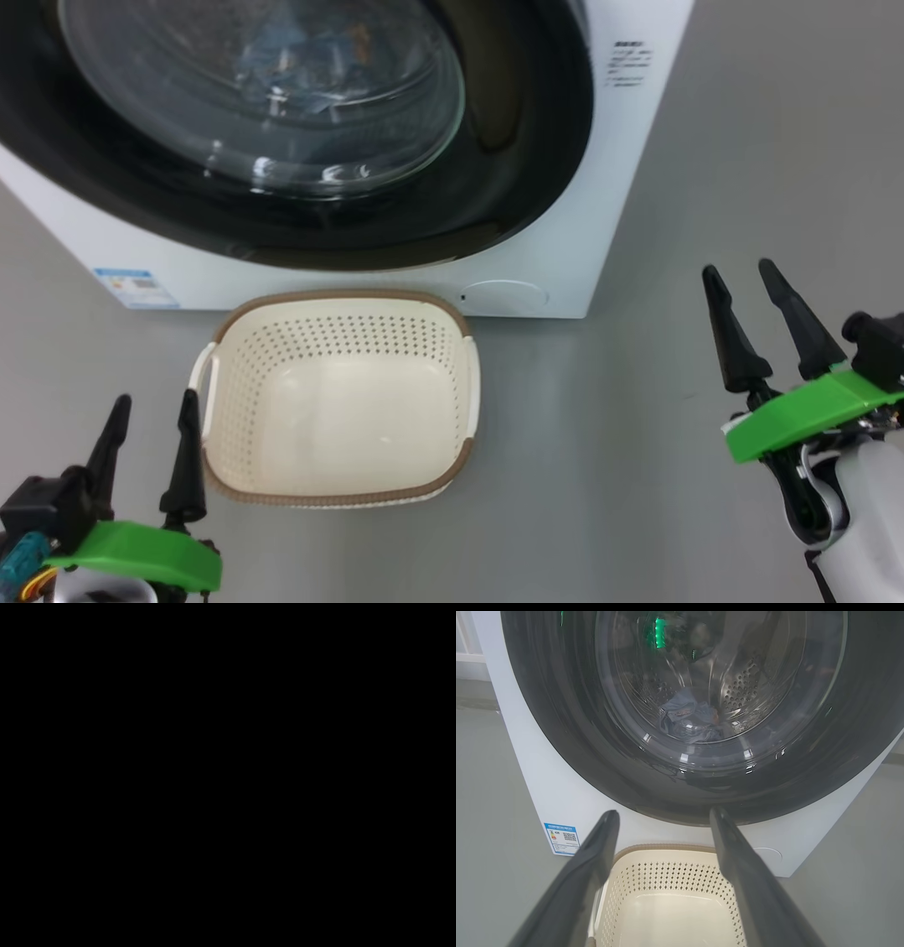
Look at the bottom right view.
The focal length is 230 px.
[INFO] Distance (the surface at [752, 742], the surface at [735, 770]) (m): 0.05
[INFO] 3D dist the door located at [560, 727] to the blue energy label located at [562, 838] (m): 0.28
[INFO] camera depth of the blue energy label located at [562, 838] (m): 0.46
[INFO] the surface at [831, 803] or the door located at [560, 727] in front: door located at [560, 727]
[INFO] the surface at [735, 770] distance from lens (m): 0.35
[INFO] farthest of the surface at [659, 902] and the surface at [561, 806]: surface at [659, 902]
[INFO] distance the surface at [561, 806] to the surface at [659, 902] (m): 0.29
